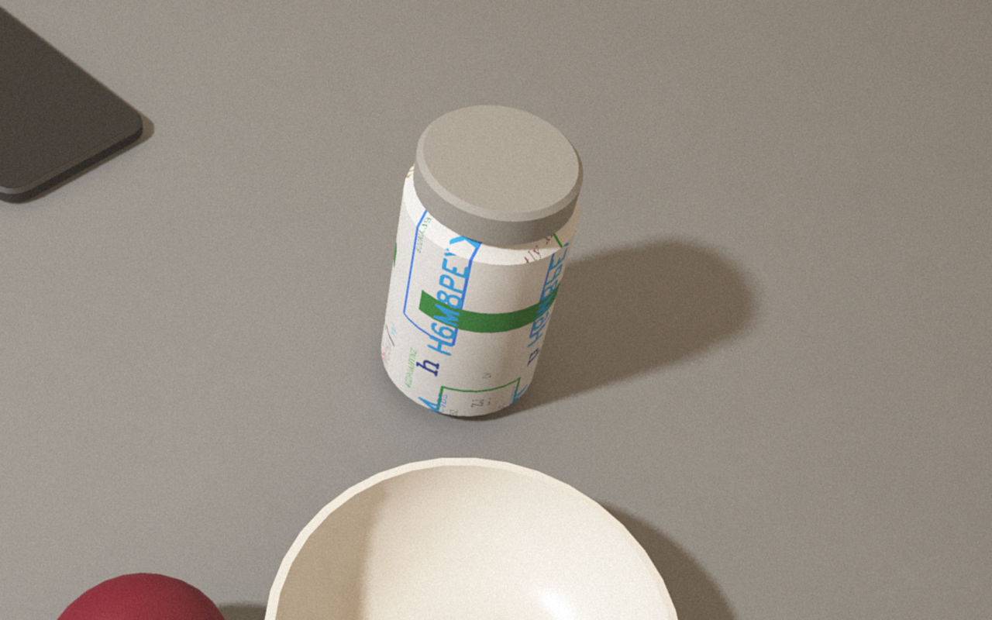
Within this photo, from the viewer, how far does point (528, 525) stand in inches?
17.12

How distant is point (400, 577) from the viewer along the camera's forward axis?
0.429m

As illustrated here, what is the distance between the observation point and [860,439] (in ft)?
1.683

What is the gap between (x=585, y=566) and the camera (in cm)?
42.9

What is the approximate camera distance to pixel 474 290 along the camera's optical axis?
1.404 feet

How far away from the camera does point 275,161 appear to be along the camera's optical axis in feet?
1.854

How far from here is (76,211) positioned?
0.527m

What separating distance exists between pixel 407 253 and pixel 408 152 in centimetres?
15.5

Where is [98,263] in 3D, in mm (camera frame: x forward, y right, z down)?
(510, -161, -19)

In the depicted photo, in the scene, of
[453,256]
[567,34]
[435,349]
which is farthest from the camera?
[567,34]

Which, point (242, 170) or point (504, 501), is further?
point (242, 170)

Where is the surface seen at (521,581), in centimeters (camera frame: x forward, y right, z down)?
(43.5, 0.9, 9.4)

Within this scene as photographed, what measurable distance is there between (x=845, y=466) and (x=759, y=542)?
0.057 m

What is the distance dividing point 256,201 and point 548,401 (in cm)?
15.7

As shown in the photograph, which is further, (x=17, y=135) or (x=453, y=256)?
(x=17, y=135)

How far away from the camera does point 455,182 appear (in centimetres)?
41.1

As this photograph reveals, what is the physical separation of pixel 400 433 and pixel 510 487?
0.065 m

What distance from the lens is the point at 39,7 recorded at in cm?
60.9

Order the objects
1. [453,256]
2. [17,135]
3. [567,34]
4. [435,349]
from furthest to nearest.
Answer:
[567,34]
[17,135]
[435,349]
[453,256]

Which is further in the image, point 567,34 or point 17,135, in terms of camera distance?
point 567,34

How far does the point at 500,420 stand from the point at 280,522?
9.6 cm

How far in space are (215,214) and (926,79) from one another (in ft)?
1.295

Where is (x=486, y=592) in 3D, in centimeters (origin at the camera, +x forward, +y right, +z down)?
(43.5, -0.3, 9.8)
